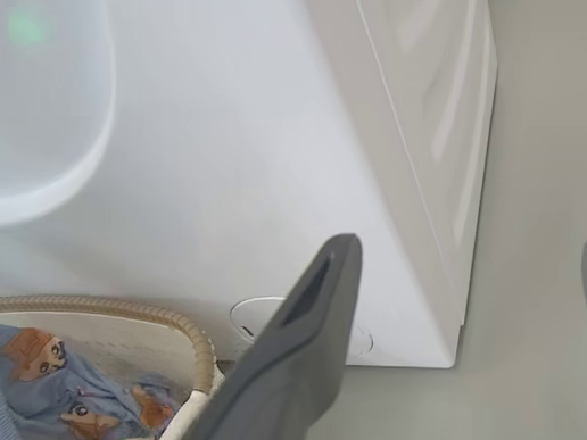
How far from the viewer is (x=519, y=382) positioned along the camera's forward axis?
0.413 meters

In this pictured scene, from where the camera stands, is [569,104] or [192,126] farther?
[569,104]

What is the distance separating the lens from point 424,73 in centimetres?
35.5

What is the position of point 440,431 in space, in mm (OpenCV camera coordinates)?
(107, 156, 418)

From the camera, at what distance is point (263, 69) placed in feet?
0.803

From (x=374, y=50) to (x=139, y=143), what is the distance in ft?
0.418

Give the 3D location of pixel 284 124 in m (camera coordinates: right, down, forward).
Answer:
(-0.004, -0.043, 0.267)

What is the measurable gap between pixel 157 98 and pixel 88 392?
271 millimetres

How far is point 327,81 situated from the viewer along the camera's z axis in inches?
9.45

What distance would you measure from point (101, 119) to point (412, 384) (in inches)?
11.52

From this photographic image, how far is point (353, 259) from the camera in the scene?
3.88 inches

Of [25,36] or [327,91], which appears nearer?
[327,91]

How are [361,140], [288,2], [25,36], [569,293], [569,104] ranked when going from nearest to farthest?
[288,2]
[361,140]
[25,36]
[569,293]
[569,104]

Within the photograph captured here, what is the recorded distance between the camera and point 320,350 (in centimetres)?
8.4

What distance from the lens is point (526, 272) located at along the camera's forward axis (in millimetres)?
469

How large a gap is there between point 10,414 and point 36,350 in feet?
0.162

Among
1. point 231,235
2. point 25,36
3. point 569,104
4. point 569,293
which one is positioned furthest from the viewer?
point 569,104

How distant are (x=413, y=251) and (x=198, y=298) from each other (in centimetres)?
17.1

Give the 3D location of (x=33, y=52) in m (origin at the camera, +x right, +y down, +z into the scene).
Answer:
(-0.124, -0.082, 0.309)

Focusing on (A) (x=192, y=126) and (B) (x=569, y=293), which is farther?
(B) (x=569, y=293)

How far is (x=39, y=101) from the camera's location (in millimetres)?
337

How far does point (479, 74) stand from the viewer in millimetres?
550

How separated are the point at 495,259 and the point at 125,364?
0.314 metres
